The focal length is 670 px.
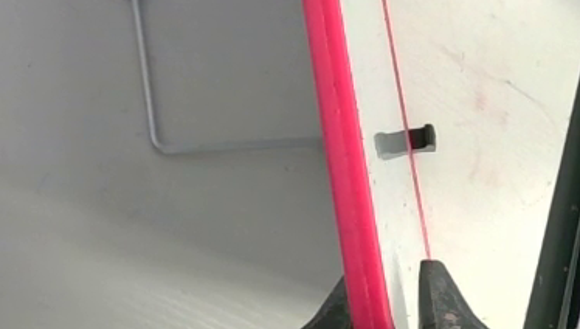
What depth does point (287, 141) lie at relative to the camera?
0.387 m

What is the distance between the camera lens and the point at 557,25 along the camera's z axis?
0.528 metres

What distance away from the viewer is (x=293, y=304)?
1.186 feet

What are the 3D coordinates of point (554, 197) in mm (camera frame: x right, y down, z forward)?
(198, 25, 479)

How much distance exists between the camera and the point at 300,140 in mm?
391

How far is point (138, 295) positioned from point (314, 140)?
131 mm

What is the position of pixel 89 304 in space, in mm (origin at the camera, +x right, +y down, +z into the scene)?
(-90, 64, 322)

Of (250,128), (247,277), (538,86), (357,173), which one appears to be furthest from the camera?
(538,86)

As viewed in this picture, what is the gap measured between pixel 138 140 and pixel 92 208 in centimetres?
4.2

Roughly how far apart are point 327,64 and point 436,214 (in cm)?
33.0

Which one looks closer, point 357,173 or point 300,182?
point 357,173

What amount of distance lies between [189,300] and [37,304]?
6.7 centimetres

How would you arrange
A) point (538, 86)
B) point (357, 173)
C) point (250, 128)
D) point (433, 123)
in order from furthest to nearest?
point (538, 86) > point (433, 123) > point (250, 128) > point (357, 173)

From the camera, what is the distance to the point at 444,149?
43.9 centimetres

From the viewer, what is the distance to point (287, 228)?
374mm

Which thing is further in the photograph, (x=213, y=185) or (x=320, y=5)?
(x=213, y=185)

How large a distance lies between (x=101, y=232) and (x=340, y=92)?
25.1 cm

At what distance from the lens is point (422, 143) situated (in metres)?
0.427

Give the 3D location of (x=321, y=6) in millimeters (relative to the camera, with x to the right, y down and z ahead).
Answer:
(5, -25, 108)

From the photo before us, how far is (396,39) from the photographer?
0.445 metres

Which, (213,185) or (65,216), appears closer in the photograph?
(65,216)

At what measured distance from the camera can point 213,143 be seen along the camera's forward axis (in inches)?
14.61

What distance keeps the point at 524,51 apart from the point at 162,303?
0.333 meters
